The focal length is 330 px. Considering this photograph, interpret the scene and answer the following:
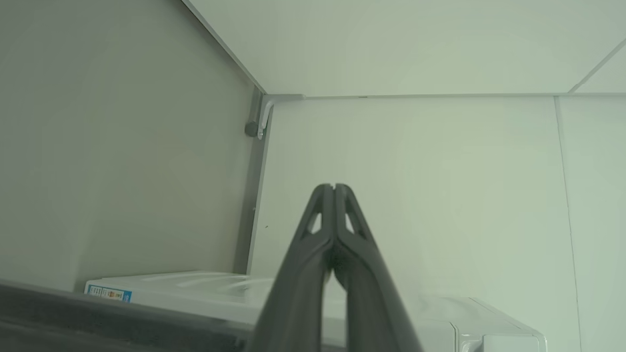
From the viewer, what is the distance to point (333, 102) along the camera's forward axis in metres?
1.240

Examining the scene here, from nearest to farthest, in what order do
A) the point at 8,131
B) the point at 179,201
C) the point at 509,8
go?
the point at 8,131 < the point at 509,8 < the point at 179,201

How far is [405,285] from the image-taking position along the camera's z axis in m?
1.031

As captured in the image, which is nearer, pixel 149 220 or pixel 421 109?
pixel 149 220

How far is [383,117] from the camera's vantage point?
1.173 m

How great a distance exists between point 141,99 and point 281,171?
557mm

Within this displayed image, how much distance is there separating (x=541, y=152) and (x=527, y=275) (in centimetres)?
38.8

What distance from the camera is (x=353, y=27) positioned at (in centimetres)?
81.9

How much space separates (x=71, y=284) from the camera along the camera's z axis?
2.149 ft

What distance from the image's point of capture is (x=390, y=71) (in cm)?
99.4

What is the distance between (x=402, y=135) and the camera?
44.82 inches

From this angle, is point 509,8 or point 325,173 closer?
point 509,8

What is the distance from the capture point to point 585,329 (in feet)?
2.881

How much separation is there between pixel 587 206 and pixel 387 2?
2.800 feet

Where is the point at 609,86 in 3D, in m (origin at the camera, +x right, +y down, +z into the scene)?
(0.918, -0.273, 0.914)

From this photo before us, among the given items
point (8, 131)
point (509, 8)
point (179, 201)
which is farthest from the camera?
point (179, 201)

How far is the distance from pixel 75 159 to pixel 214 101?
500 mm

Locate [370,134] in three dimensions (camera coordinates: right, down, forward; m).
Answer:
(0.208, -0.151, 1.170)

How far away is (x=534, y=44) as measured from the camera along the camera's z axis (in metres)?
0.790

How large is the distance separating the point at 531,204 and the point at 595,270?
0.241 m

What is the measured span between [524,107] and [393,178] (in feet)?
1.664

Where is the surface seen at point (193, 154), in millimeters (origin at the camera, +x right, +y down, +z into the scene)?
(-356, -65, 990)

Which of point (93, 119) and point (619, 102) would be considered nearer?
point (93, 119)
